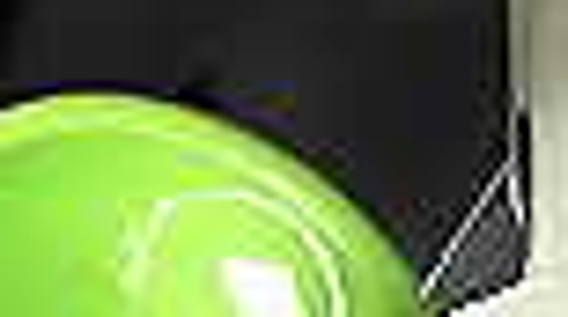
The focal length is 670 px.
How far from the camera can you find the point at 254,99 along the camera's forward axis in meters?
0.46

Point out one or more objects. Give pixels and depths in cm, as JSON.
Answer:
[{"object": "yellow-green bowl", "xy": [151, 313], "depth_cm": 17.3}]

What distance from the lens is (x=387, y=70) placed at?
1.422 feet

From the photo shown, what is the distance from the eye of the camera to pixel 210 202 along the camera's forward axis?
0.16 m

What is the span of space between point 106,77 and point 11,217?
389 mm

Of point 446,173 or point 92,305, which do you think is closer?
point 92,305

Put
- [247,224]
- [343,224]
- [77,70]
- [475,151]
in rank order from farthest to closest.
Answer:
[77,70] → [475,151] → [247,224] → [343,224]

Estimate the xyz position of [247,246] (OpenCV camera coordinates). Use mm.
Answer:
(-9, 21, 162)

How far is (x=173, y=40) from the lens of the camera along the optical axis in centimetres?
52.0

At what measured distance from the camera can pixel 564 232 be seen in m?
0.67

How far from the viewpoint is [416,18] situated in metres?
0.43

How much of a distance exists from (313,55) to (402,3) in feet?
0.23

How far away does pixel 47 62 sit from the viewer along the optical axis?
22.03 inches

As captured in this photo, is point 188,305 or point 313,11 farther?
point 313,11

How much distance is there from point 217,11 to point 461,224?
227mm

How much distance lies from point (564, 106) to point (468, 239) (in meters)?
0.34

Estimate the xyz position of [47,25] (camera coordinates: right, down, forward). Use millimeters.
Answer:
(-198, -113, 570)

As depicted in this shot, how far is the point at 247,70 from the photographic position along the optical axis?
1.523 feet
